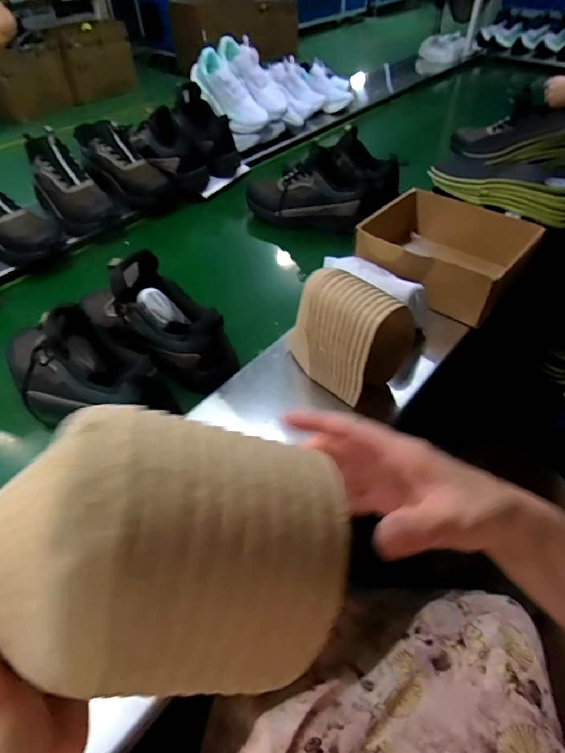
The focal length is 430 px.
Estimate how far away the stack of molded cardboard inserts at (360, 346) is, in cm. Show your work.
Edges: (304, 284), (409, 355)
Real size across the view ≈ 17.6 cm
Apparent size = sqrt((409 - 304)^2 + (355 - 284)^2) = 127 px
Depth = focal length * real size / apparent size = 430 * 17.6 / 127 = 59.6 cm
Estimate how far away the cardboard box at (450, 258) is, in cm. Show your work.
Edges: (362, 220), (489, 313)
Real size across the view ≈ 28.9 cm
Apparent size = sqrt((489 - 362)^2 + (313 - 220)^2) = 157 px
Depth = focal length * real size / apparent size = 430 * 28.9 / 157 = 79.2 cm
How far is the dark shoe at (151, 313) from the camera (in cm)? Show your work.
Edges: (108, 263), (233, 375)
Real size across the view ≈ 26.3 cm
Apparent size = sqrt((233 - 108)^2 + (375 - 263)^2) = 168 px
Depth = focal length * real size / apparent size = 430 * 26.3 / 168 = 67.3 cm
